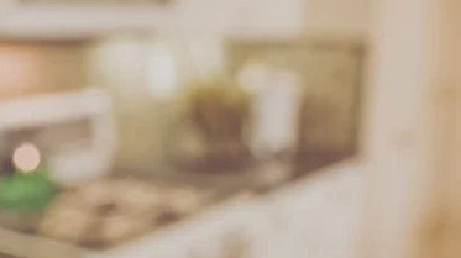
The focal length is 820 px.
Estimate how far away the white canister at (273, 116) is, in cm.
319.5
